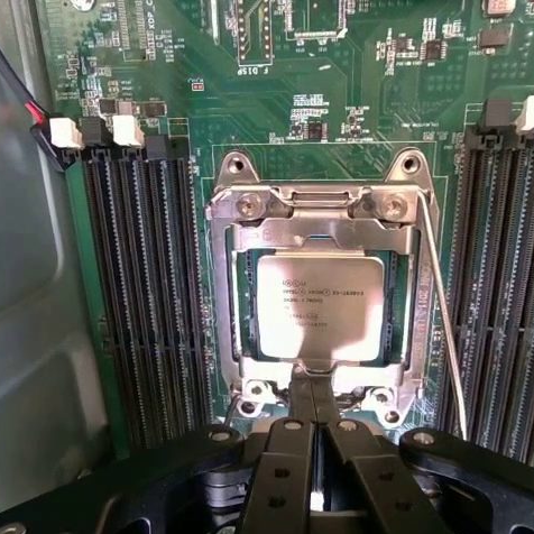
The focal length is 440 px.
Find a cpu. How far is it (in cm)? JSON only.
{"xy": [320, 306], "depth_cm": 15.1}
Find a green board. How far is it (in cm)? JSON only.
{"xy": [297, 100], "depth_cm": 13.8}
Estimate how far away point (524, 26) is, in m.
0.12
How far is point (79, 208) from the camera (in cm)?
15.8
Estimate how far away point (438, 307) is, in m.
0.15
